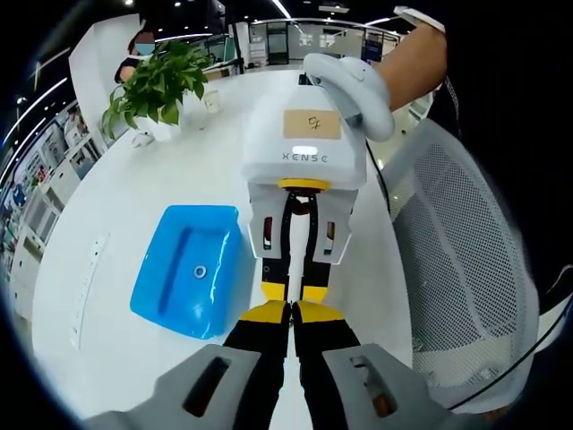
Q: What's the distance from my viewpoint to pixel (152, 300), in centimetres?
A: 18.8
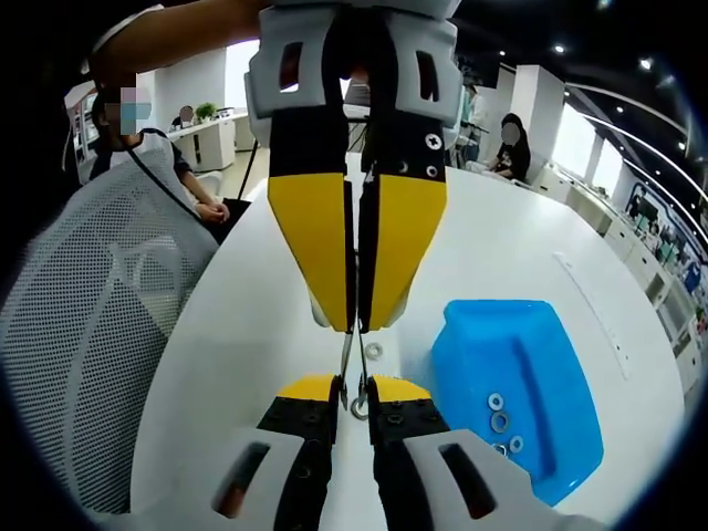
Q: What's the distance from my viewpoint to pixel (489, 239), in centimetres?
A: 34.0
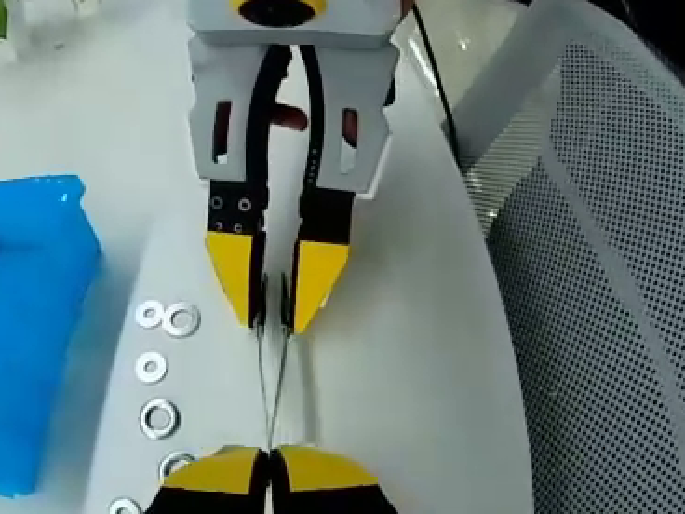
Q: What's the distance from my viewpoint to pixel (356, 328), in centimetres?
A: 19.4
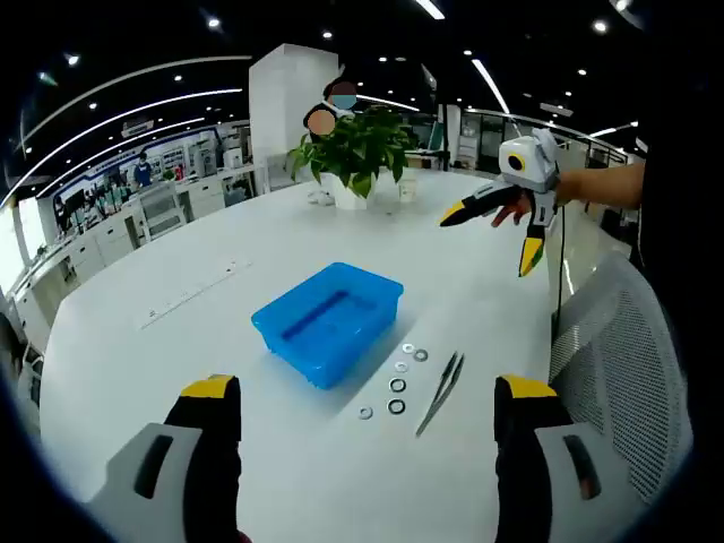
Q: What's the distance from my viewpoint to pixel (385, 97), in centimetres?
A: 447.7
